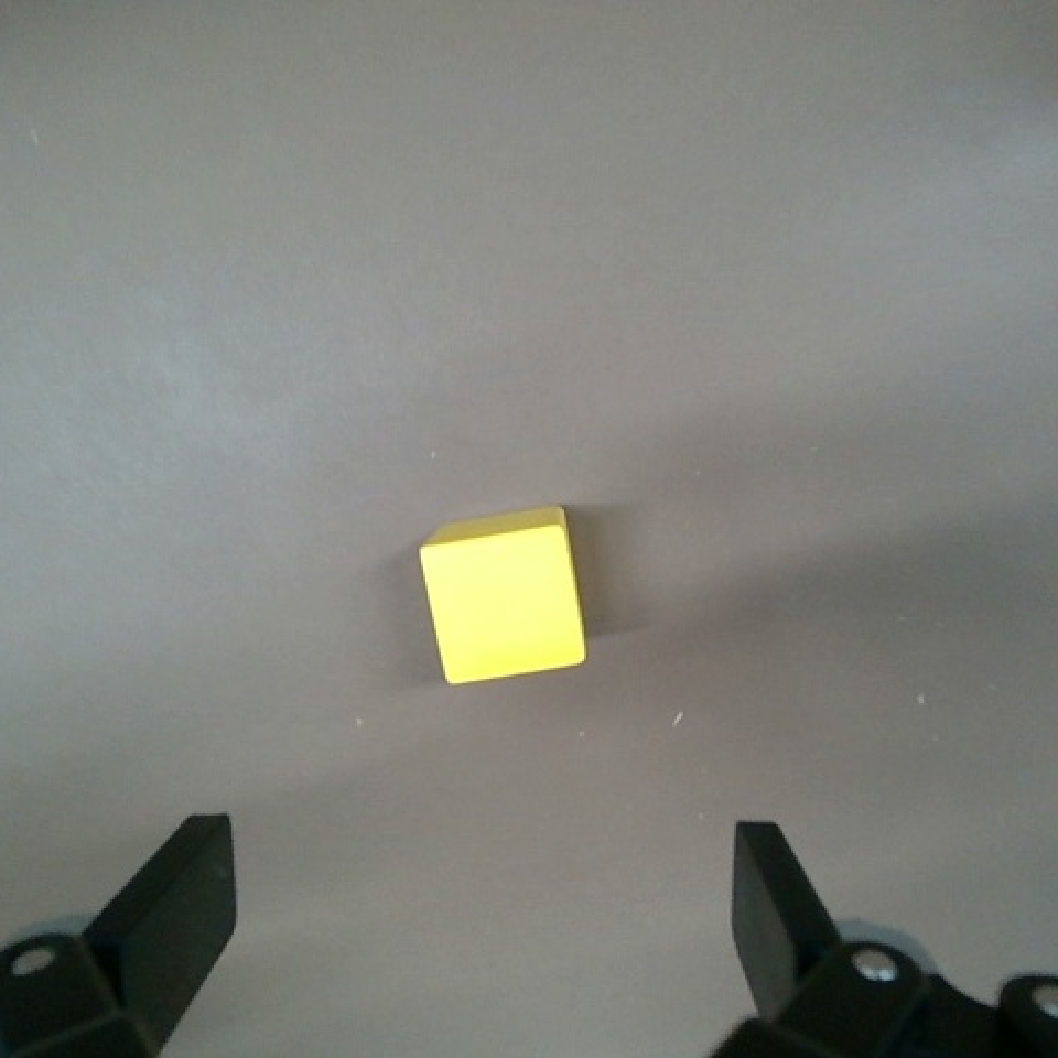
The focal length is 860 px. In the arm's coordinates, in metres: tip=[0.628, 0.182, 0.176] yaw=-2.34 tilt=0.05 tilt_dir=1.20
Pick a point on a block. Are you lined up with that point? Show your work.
Block: pixel (503, 596)
Where the gripper would land: (528, 655)
Offset right in the picture ≈ -0.009 m
Offset up in the picture ≈ 0.021 m
Picture right, in the arm's axes = (cos(yaw), sin(yaw)) = (cos(-2.34), sin(-2.34)) = (-0.696, -0.718)
Picture up, in the arm's axes = (-sin(yaw), cos(yaw)) = (0.718, -0.696)
Move = offset right * picture right + offset up * picture up = -0.009 * (-0.696, -0.718) + 0.021 * (0.718, -0.696) = (0.021, -0.008) m
New position = tip + move = (0.628, 0.182) + (0.021, -0.008) = (0.649, 0.174) m
Distance to move = sqrt(0.021^2 + (-0.008)^2) = 0.022 m
Lined up (within 0.02 m)? 0.022 >= 0.02, so no
